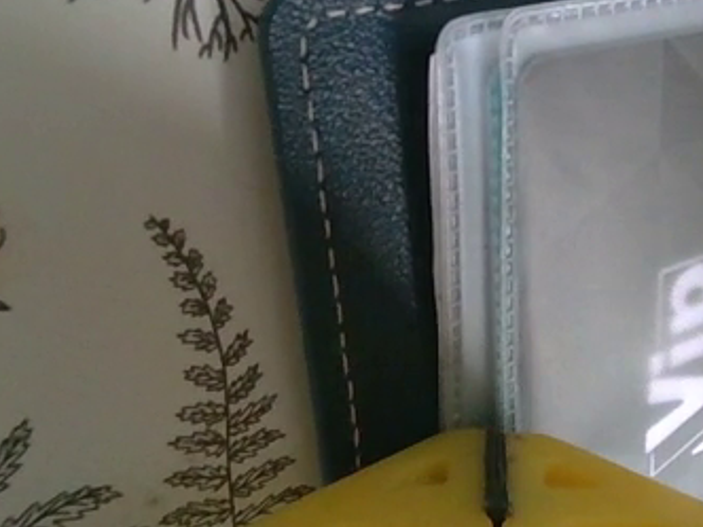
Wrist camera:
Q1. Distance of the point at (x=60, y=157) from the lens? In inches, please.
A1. 2.9 inches

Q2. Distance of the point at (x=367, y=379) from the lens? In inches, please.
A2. 3.5 inches

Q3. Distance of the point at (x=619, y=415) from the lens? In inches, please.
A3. 3.9 inches

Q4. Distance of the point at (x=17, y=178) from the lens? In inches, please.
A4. 2.9 inches

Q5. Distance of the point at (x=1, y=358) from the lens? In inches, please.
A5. 3.0 inches

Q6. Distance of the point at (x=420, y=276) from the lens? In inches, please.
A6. 3.4 inches

